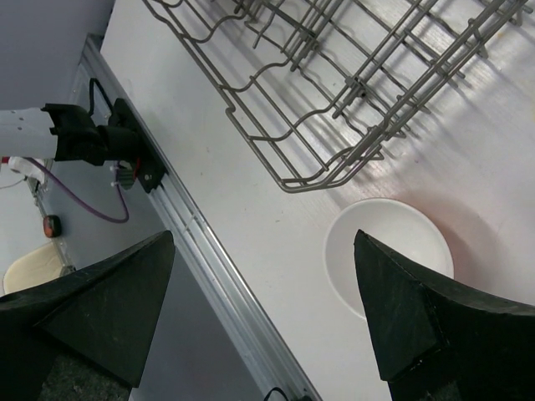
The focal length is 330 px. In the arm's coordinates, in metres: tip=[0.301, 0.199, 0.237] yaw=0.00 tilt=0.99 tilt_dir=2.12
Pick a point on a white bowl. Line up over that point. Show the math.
White bowl: pixel (402, 227)
Going straight down, the gripper lands at: (395, 207)
Gap right in the image ≈ -0.008 m (as if seen from straight overhead; perspective puts the point's pixel right of the landing spot)
Gap up in the image ≈ -0.025 m
Image right, in the arm's axes = (cos(yaw), sin(yaw)) = (cos(0.00), sin(0.00)) = (1.000, 0.000)
Image up, in the arm's axes = (-sin(yaw), cos(yaw)) = (0.000, 1.000)
Move = gap right · image right + gap up · image up = -0.008 · (1.000, 0.000) + (-0.025) · (0.000, 1.000) = (-0.008, -0.025) m
Goal = tip + move = (0.301, 0.199) + (-0.008, -0.025) = (0.293, 0.174) m
Length of the move = √((-0.008)² + (-0.025)²) = 0.026 m
Already lined up (within 0.02 m)? 0.026 ≥ 0.02, so no
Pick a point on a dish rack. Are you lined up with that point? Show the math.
Dish rack: pixel (320, 79)
Going straight down, the gripper lands at: (395, 207)
Gap right in the image ≈ -0.102 m
Gap up in the image ≈ 0.135 m
Image right, in the arm's axes = (cos(yaw), sin(yaw)) = (cos(0.00), sin(0.00)) = (1.000, 0.000)
Image up, in the arm's axes = (-sin(yaw), cos(yaw)) = (0.000, 1.000)
Move = gap right · image right + gap up · image up = -0.102 · (1.000, 0.000) + 0.135 · (0.000, 1.000) = (-0.102, 0.135) m
Goal = tip + move = (0.301, 0.199) + (-0.102, 0.135) = (0.199, 0.334) m
Length of the move = √((-0.102)² + 0.135²) = 0.169 m
Lined up (within 0.02 m)? 0.169 ≥ 0.02, so no
